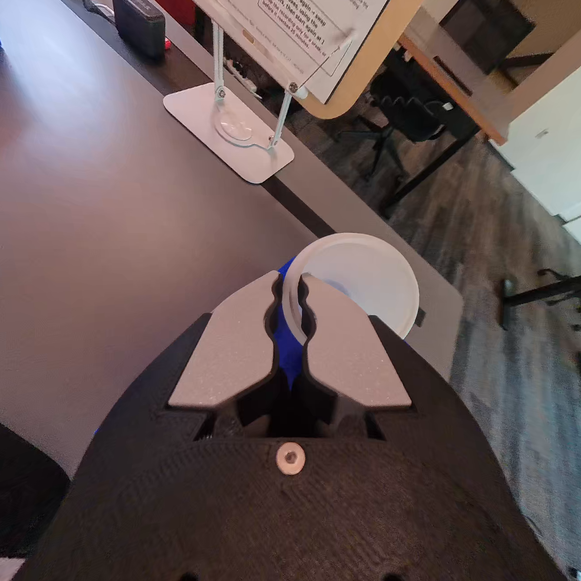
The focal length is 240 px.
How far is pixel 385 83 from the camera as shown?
1452mm

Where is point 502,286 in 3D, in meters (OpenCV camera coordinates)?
(1.880, -0.036, 2.159)

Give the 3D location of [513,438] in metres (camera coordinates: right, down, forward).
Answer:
(1.379, 0.917, 1.506)

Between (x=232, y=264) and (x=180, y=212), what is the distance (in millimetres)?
112

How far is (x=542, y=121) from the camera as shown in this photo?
9.988 ft

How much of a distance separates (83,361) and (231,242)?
9.42 inches

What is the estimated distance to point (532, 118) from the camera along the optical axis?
3.07 metres

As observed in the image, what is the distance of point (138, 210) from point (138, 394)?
0.36 metres

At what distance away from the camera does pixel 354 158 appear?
1.92 metres

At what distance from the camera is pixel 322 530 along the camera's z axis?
4.1 centimetres

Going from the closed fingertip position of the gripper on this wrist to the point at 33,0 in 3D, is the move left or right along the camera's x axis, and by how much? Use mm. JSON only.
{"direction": "left", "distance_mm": 420}

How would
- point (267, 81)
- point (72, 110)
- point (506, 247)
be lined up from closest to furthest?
point (72, 110) < point (267, 81) < point (506, 247)

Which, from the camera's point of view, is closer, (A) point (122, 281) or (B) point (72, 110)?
(A) point (122, 281)

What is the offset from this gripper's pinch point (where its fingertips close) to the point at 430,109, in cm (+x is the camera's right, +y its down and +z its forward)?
(71.6, -91.7, 110.3)

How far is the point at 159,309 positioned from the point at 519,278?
3141 mm

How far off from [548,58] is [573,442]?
4.90 metres

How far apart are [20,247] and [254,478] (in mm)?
385

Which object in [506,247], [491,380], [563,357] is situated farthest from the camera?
[506,247]

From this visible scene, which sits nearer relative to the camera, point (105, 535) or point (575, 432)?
point (105, 535)

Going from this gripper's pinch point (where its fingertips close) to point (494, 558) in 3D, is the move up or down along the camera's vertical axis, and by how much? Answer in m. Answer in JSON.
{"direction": "down", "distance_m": 0.051}

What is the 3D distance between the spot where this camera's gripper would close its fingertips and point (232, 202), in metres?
0.33

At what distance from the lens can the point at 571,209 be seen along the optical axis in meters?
3.40

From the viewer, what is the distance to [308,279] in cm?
11.8

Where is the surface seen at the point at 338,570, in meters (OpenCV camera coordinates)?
(0.007, 0.043, 0.037)

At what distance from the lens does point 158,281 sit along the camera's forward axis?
0.32 metres

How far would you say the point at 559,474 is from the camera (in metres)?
1.56

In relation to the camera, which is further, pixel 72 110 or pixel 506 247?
pixel 506 247
